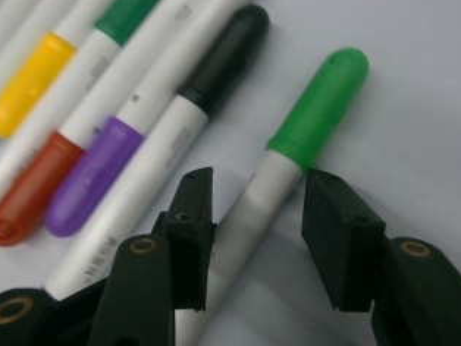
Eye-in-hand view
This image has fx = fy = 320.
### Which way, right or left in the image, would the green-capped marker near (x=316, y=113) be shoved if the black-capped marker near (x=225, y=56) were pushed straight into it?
right

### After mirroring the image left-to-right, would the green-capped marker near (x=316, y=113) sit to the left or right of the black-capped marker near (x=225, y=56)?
left

